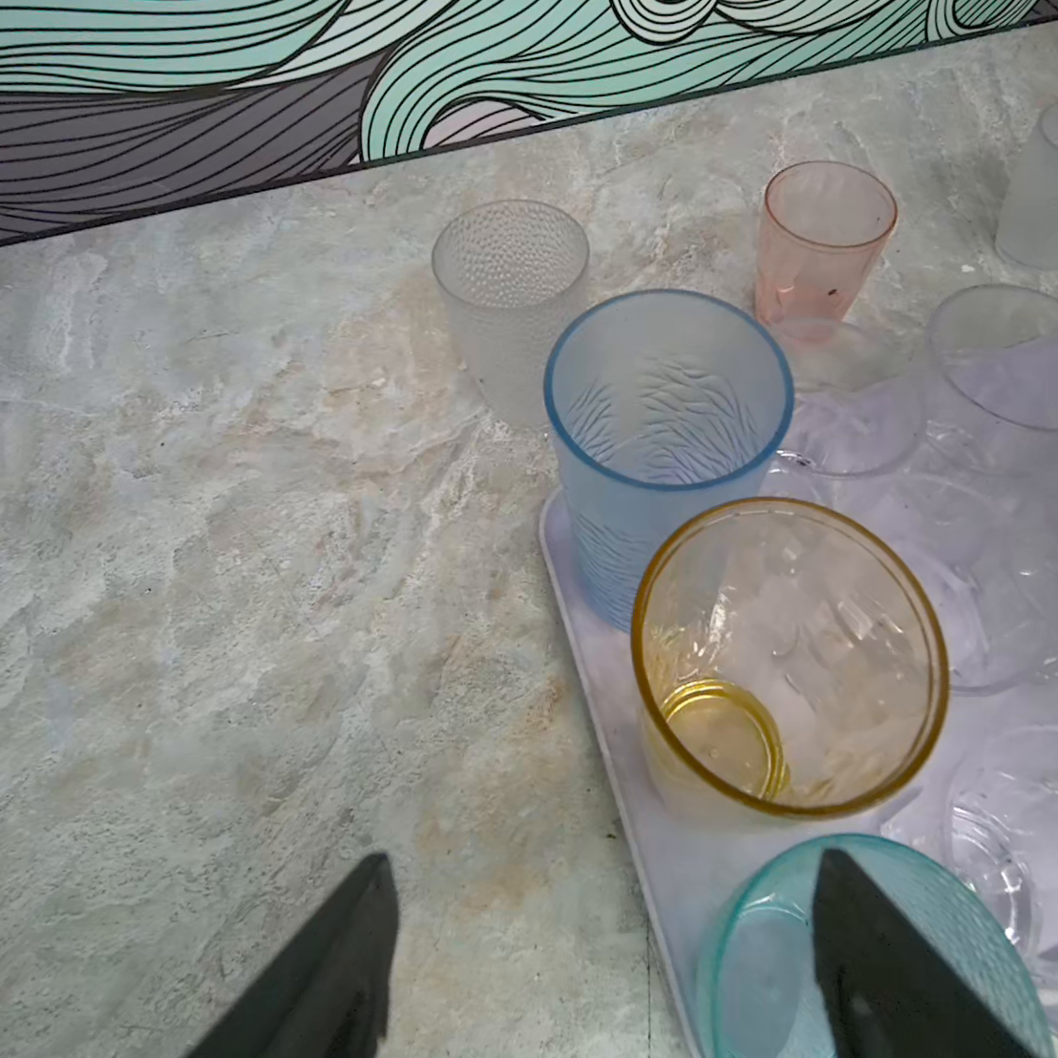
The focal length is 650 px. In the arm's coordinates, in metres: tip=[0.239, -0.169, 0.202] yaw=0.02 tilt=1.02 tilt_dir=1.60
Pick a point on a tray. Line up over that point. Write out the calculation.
Tray: pixel (697, 865)
Spot straight below the gripper: (603, 920)
Gap right in the picture ≈ 0.039 m
Gap up in the picture ≈ 0.017 m
Picture right, in the arm's axes = (cos(yaw), sin(yaw)) = (cos(0.02), sin(0.02)) = (1.000, 0.020)
Picture up, in the arm's axes = (-sin(yaw), cos(yaw)) = (-0.020, 1.000)
Move = gap right * picture right + gap up * picture up = 0.039 * (1.000, 0.020) + 0.017 * (-0.020, 1.000) = (0.039, 0.018) m
New position = tip + move = (0.239, -0.169) + (0.039, 0.018) = (0.278, -0.151) m
Distance to move = sqrt(0.039^2 + 0.018^2) = 0.043 m
Lined up before the move (within 0.02 m)? 0.043 >= 0.02, so no
